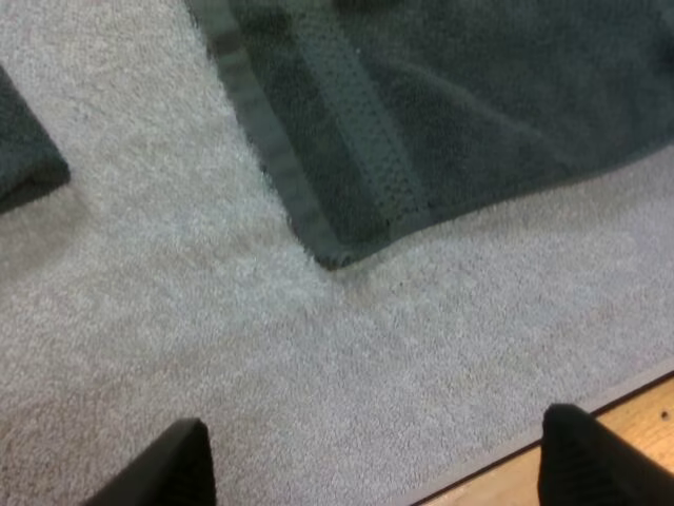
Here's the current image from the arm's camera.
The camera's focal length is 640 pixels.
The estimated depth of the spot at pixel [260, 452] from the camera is 0.302 m.
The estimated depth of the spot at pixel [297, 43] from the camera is 0.343 m.
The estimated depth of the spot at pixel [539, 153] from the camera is 0.364 m.
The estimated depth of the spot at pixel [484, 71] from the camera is 0.364 m.
